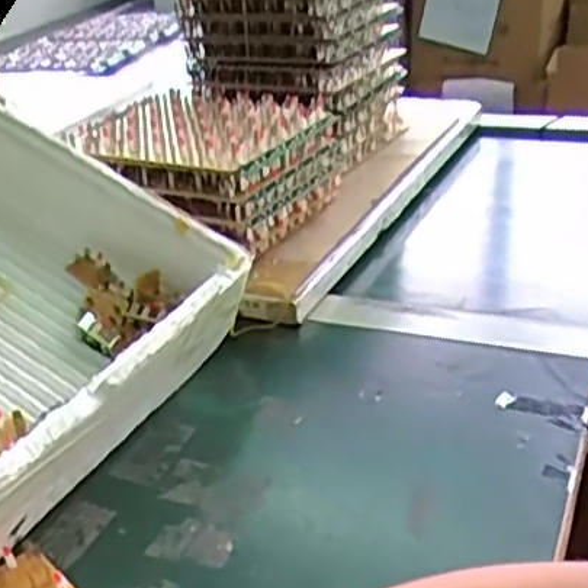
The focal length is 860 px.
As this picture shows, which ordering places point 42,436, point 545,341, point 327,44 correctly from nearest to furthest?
1. point 42,436
2. point 545,341
3. point 327,44

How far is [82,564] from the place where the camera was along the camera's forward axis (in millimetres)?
430

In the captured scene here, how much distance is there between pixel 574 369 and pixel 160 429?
261 millimetres

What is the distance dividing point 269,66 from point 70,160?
0.262 metres

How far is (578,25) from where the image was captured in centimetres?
262.0

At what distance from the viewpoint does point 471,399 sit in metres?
0.520

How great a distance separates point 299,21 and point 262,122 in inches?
5.86

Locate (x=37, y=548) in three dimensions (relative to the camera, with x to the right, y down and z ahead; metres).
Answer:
(-0.132, 0.131, 0.433)

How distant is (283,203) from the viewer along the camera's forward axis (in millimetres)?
650

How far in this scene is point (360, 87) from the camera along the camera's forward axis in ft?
2.609

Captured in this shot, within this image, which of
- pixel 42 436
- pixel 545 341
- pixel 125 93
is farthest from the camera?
pixel 125 93

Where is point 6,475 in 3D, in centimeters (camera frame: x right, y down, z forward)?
(-13.3, 8.4, 39.1)

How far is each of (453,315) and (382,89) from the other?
1.048ft

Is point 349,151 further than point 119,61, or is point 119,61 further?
point 119,61

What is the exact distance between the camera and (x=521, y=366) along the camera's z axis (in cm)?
54.4

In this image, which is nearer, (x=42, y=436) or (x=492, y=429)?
(x=42, y=436)

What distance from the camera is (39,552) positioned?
0.432 m

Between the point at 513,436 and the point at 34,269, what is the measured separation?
1.089 feet

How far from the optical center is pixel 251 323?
0.613m

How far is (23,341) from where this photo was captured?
0.535 m

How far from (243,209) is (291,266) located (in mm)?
68

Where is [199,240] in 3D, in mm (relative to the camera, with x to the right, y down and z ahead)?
(-62, -35, 562)

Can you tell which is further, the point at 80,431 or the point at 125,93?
the point at 125,93
